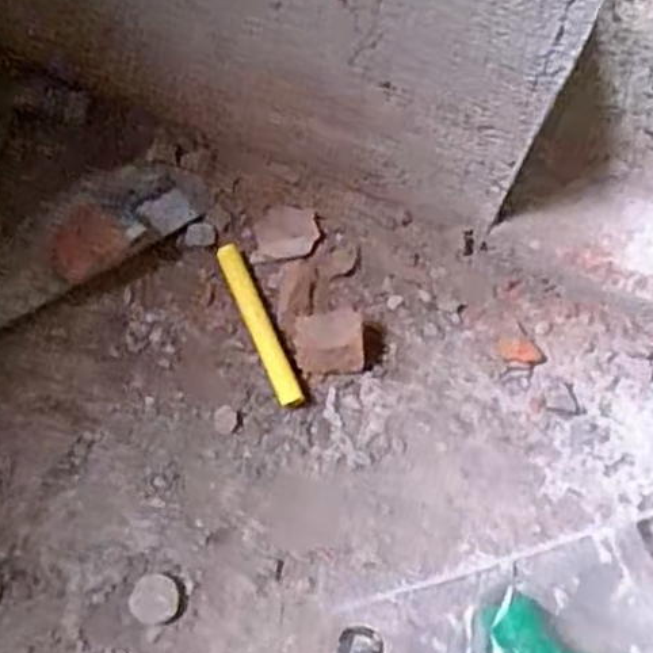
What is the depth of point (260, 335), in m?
0.61
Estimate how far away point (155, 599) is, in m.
0.56
